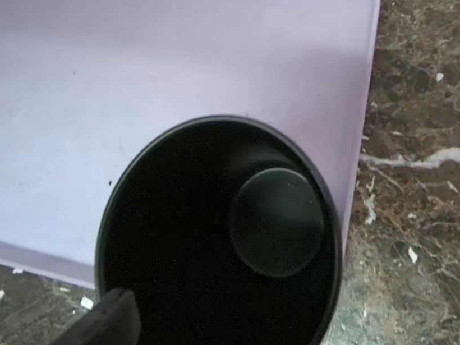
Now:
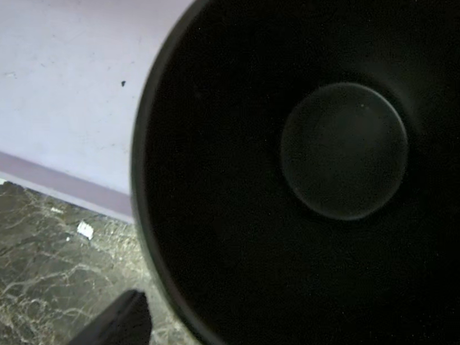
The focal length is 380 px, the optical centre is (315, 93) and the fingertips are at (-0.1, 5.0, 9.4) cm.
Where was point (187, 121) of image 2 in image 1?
[134, 235]
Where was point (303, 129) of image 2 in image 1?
[245, 207]
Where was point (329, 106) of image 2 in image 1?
[263, 188]
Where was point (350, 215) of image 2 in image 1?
[286, 272]
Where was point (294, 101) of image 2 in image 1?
[236, 189]
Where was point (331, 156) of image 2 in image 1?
[267, 227]
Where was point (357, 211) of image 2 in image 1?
[290, 268]
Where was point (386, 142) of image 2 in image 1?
[308, 211]
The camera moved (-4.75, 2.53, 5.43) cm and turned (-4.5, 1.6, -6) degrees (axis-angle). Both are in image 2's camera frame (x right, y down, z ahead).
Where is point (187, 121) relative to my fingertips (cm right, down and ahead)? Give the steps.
In image 1: (134, 235)
Lens distortion: small
With the camera's turn undone = (134, 235) rotated by (4.5, -1.6, 6) degrees = (113, 184)
Disparity in x = 113 − 187 = -74 px
Pixels from centre = 113 − 315 = -202 px
Depth = (focal length × move right − pixels from centre × move ahead) ÷ disparity = (380 × (-4.75) − (-202) × 5.43) ÷ (-74) = (-1805 − (-1096.86)) ÷ (-74) = -708.14 ÷ (-74) = 9.6 cm
Right of the camera = (x − centre x) × depth ÷ focal length = (187 − 315) × 9.6 ÷ 380 = -3.2 cm
Down from the camera = (y − centre y) × depth ÷ focal length = (121 − 93) × 9.6 ÷ 380 = 0.7 cm
Offset = (right, down, depth) − fingertips = (-3.2, 0.7, 9.6) − (-0.1, 5.0, 9.4) = (-3.1, -4.3, 0.2) cm
If I closed now, would that point be between the fingertips? no
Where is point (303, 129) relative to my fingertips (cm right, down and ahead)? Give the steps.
In image 1: (245, 207)
Lens distortion: small
With the camera's turn undone = (245, 207) rotated by (4.5, -1.6, 6) degrees = (226, 167)
Disparity in x = 226 − 303 = -77 px
Pixels from centre = 226 − 315 = -89 px
Depth = (focal length × move right − pixels from centre × move ahead) ÷ disparity = (380 × (-4.75) − (-89) × 5.43) ÷ (-77) = (-1805 − (-483.27)) ÷ (-77) = -1321.73 ÷ (-77) = 17.2 cm
Right of the camera = (x − centre x) × depth ÷ focal length = (303 − 315) × 17.2 ÷ 380 = -0.5 cm
Down from the camera = (y − centre y) × depth ÷ focal length = (129 − 93) × 17.2 ÷ 380 = 1.6 cm
Offset = (right, down, depth) − fingertips = (-0.5, 1.6, 17.2) − (-0.1, 5.0, 9.4) = (-0.4, -3.4, 7.8) cm
If I closed now, would that point be between the fingertips? no
